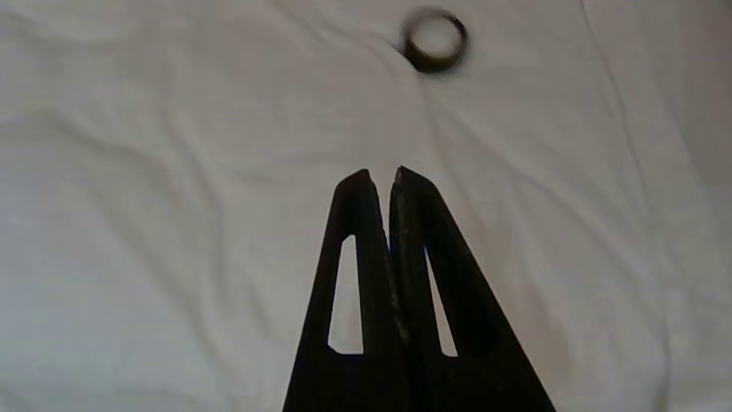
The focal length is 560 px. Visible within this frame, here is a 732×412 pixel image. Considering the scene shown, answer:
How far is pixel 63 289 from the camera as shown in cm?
35.2

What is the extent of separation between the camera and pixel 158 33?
0.456 meters

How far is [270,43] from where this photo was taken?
0.459 m

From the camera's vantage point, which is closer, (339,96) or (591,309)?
(591,309)

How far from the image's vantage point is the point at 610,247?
0.384m

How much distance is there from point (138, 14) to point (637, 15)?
40.6 centimetres

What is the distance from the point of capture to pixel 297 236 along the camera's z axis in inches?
14.85

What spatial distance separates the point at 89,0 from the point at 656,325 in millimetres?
504

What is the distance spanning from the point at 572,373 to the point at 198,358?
0.237 metres

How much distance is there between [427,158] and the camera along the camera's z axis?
1.344 ft

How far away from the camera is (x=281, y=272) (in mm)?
367

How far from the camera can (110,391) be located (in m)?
0.355

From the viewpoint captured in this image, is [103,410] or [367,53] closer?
[103,410]

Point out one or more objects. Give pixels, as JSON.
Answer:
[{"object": "small dark ring", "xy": [434, 41]}]

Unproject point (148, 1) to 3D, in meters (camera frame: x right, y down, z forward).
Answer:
(-0.187, -0.176, 0.473)

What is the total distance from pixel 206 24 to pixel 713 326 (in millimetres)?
430

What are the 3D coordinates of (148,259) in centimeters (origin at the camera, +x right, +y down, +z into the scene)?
(-14.4, 3.5, 36.4)
